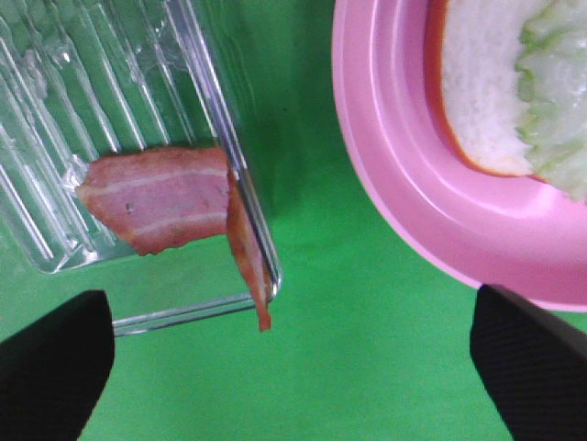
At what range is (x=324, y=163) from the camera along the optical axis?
7.74 inches

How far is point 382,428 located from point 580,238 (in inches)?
6.07

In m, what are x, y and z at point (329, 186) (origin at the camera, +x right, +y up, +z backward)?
(0.017, 0.006, -0.201)

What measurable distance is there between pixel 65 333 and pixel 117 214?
0.114 metres

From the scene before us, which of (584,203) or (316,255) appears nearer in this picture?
(584,203)

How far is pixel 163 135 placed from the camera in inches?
7.63

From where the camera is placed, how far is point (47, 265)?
0.224 meters

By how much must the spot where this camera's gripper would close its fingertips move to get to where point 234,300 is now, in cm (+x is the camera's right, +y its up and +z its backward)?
(-2.2, -0.6, -5.0)

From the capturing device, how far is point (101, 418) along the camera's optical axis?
27.1 centimetres

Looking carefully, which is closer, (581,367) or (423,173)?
(581,367)

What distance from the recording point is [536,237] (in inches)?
7.63

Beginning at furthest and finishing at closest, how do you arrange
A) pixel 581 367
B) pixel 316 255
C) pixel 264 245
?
pixel 316 255
pixel 264 245
pixel 581 367

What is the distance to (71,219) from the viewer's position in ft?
0.695

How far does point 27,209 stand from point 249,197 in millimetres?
124

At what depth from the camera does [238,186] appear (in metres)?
0.146

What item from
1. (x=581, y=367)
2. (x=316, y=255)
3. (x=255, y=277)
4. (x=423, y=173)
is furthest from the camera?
(x=316, y=255)

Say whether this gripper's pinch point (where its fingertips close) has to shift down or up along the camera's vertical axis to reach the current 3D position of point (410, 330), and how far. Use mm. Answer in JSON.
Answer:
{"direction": "down", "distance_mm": 35}

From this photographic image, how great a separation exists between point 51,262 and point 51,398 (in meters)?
0.148

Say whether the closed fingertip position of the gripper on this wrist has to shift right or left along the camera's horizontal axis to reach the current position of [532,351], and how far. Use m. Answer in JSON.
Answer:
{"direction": "right", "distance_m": 0.051}

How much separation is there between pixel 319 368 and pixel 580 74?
7.19 inches

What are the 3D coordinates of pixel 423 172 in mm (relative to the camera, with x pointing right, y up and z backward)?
(54, 11, -186)

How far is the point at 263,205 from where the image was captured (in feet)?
0.676

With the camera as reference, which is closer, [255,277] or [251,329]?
[255,277]

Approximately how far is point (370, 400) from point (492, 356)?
163 millimetres

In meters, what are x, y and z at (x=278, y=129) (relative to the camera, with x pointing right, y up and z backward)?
(-0.006, 0.030, -0.191)

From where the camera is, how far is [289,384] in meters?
0.253

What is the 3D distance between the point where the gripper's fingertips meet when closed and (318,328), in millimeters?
121
